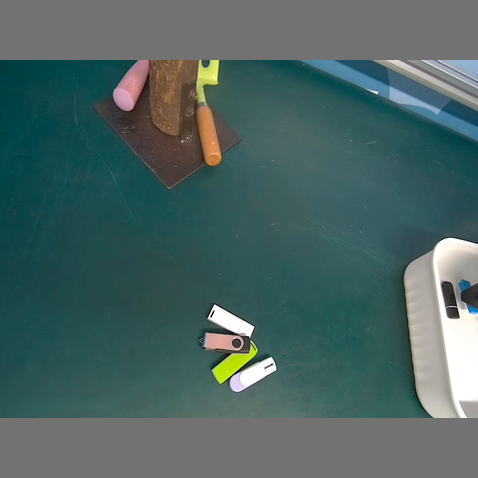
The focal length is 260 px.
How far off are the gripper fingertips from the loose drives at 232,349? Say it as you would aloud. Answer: twenty centimetres
